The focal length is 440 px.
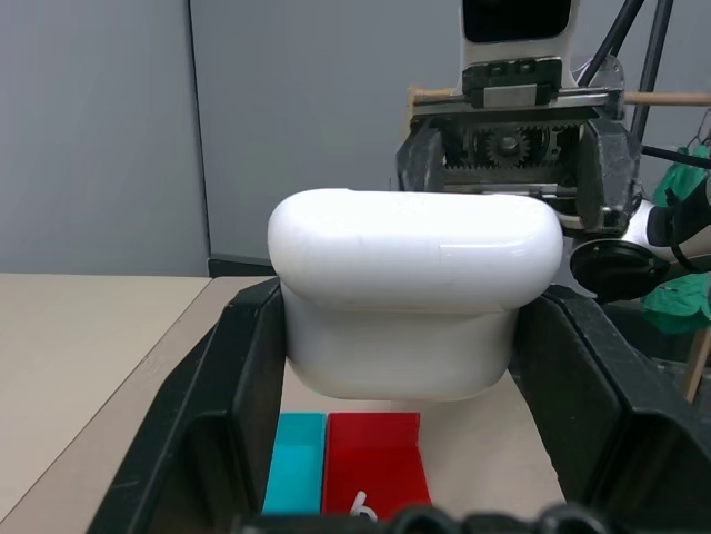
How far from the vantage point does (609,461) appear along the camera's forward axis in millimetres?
63

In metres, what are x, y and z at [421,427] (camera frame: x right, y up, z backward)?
(0.054, -0.127, -0.354)

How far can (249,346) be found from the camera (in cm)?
7.0

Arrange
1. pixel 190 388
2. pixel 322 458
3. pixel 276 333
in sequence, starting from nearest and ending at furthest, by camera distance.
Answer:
pixel 190 388 → pixel 276 333 → pixel 322 458

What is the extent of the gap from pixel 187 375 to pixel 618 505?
0.068 meters

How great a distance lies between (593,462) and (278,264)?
0.058 m

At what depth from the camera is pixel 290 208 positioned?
0.249 ft

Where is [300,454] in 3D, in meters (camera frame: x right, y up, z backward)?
(-0.040, -0.135, -0.319)

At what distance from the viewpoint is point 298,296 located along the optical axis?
0.257 ft

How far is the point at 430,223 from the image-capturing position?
0.074m

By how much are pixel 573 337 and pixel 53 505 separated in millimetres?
346

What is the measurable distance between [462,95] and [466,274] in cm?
12.6

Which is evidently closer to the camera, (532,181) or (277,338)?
(277,338)

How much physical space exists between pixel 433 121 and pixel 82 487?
1.070 feet

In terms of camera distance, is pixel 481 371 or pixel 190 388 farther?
pixel 481 371

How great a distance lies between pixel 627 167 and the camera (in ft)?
0.380

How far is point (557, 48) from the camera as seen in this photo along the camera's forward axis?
6.26 inches

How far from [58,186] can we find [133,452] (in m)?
0.989

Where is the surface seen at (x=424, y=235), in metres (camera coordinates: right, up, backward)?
(0.012, 0.006, -0.073)

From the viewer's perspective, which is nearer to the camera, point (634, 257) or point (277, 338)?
point (277, 338)

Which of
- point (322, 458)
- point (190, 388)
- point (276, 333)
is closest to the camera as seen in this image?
point (190, 388)

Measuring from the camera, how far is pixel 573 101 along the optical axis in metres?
0.157

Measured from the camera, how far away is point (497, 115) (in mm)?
164
